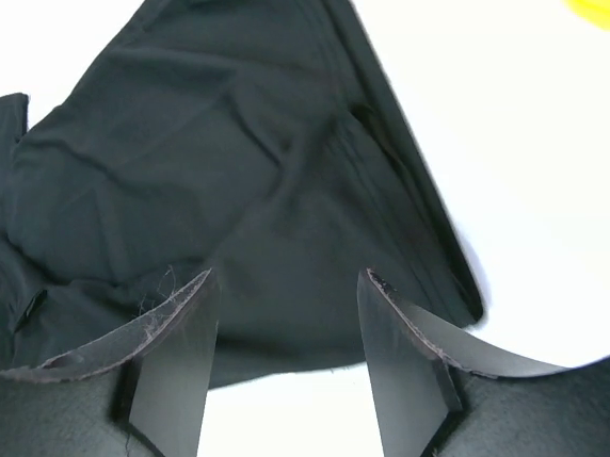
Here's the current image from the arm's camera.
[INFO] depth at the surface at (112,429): 2.4 inches
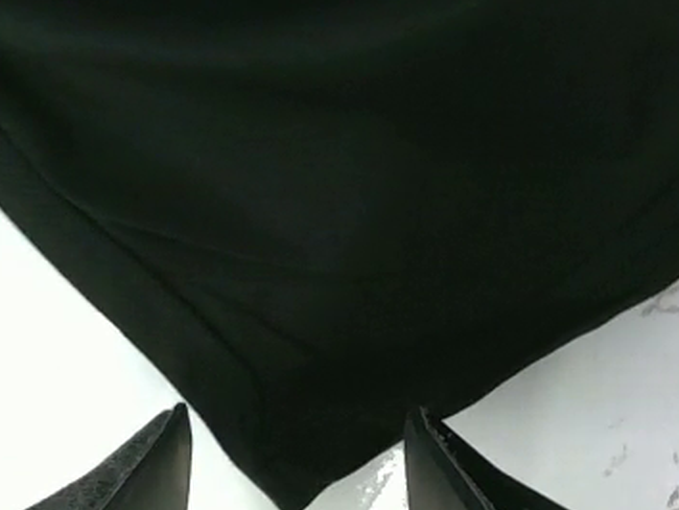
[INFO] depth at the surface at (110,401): 6.5 inches
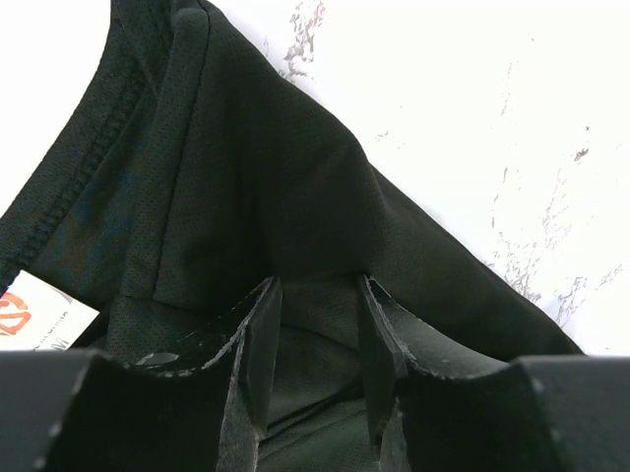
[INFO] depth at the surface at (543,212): 7.9 inches
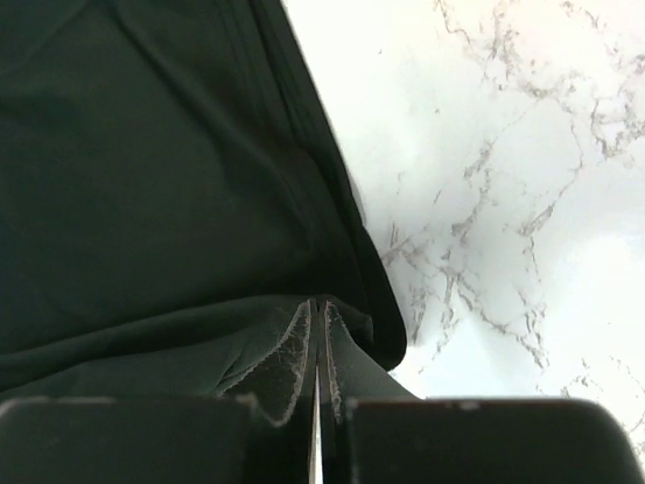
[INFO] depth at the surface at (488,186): 7.4 inches
